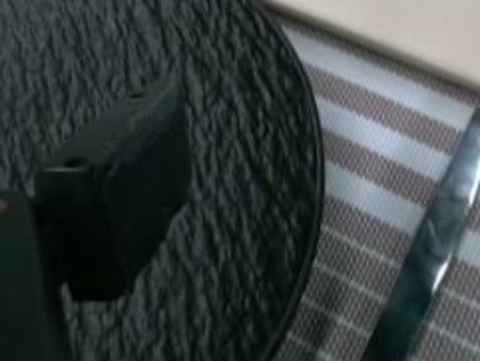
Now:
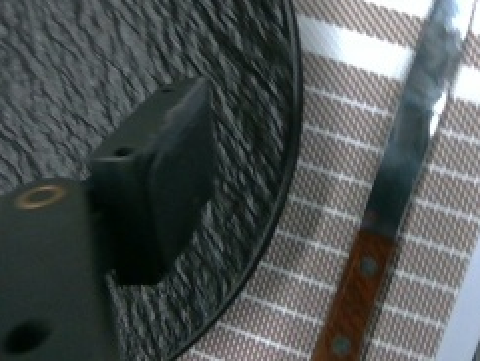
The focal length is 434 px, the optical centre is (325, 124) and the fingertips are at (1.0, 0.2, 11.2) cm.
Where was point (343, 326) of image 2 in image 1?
out of view
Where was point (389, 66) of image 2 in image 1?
[400, 219]
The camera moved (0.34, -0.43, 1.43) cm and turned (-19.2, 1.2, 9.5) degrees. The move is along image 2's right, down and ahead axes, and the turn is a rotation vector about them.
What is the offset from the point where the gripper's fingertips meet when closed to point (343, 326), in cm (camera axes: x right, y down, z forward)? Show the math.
Same point in image 1: out of view, so can't triangulate
Estimated depth ~ 14.2 cm
Right of the camera = (x - centre x) * depth / focal length = (343 - 325) * 14.2 / 434 = 0.6 cm
Down from the camera = (y - centre y) * depth / focal length = (326 - 124) * 14.2 / 434 = 6.6 cm
Offset = (right, down, depth) - fingertips = (0.6, 6.6, 14.2) - (1.0, 0.2, 11.2) = (-0.4, 6.4, 3.0) cm
Would closing now pinch that exact spot? no
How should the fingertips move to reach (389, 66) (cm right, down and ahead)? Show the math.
Same point in image 1: (400, 219)
Lens distortion: small
Corrected for the turn = (400, 219) rotated by (19.2, -1.2, -9.5) degrees = (392, 60)
Disparity in y = 60 - 66 = -6 px, too small to triangulate
Estimated depth ~ 14.7 cm
Right of the camera = (x - centre x) * depth / focal length = (389 - 325) * 14.7 / 434 = 2.2 cm
Down from the camera = (y - centre y) * depth / focal length = (66 - 124) * 14.7 / 434 = -2.0 cm
Offset = (right, down, depth) - fingertips = (2.2, -2.0, 14.7) - (1.0, 0.2, 11.2) = (1.2, -2.2, 3.5) cm
Would closing now pinch that exact spot? no
